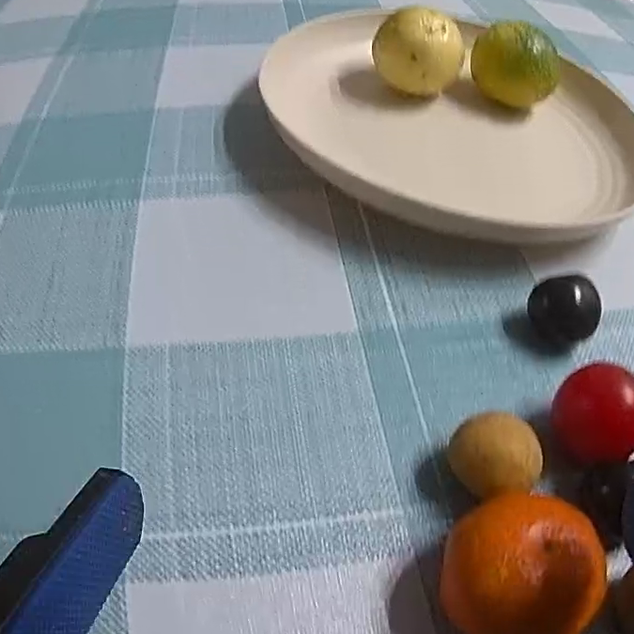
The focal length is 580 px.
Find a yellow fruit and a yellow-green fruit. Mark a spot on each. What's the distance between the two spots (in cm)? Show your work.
Yellow fruit: pixel (515, 60), depth ≈ 27.2 cm
Yellow-green fruit: pixel (493, 455), depth ≈ 14.4 cm
Gap in the image plane ≈ 16.9 cm
Depth gap = 27.2 - 14.4 = 12.8 cm
Distance = sqrt(gap in the image plane^2 + depth gap^2) = sqrt(16.9^2 + 12.8^2) = 21.2 cm
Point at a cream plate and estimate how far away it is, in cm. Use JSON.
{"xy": [468, 166], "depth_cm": 25.8}
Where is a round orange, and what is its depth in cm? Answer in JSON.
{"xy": [525, 564], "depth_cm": 11.6}
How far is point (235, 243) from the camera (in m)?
0.21
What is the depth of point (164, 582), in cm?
12.8
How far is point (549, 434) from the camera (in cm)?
17.7
